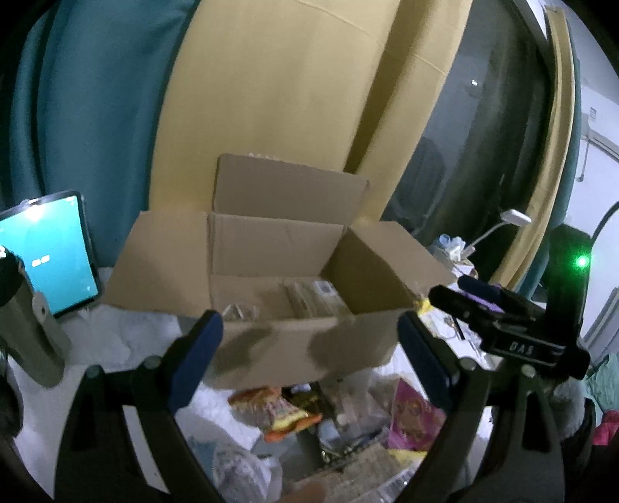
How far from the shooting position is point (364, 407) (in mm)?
234

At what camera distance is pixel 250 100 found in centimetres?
26.8

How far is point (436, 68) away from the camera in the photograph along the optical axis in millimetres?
262

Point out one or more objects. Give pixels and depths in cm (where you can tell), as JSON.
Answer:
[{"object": "flat clear packet", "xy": [313, 298]}, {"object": "small clear bag", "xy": [238, 310]}, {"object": "pink packet", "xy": [414, 418], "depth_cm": 21.6}, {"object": "lit tablet", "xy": [50, 259]}, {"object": "open cardboard box", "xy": [286, 348], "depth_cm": 22.1}, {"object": "orange bag", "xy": [282, 410], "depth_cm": 20.0}]

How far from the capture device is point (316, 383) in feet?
0.902

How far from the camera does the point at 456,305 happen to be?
144 mm

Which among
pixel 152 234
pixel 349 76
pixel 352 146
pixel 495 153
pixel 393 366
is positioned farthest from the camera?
pixel 495 153

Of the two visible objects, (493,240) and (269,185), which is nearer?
(269,185)

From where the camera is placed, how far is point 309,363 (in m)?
0.245

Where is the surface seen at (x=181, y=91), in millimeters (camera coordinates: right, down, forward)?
(-162, -204, 222)

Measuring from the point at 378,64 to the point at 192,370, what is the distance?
1.516 feet

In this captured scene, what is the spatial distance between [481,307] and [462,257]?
51.4cm

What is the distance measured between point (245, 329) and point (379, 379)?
24.1 centimetres

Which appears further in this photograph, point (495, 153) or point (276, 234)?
point (495, 153)

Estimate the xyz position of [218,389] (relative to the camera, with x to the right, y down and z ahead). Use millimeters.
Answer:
(-100, 156, 219)

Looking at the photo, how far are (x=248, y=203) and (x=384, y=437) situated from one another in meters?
0.373

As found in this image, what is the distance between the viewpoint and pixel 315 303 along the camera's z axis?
0.400 m

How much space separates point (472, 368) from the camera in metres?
0.060
